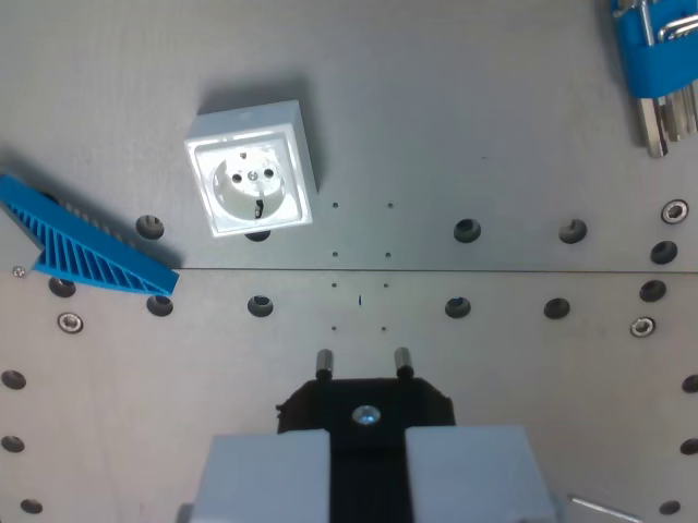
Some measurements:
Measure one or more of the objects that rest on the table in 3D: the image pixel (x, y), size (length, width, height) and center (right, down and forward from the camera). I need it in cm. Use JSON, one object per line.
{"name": "white power socket", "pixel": [252, 168], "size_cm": [6.2, 6.0, 5.3], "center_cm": [-5.3, -5.7, 39.3]}

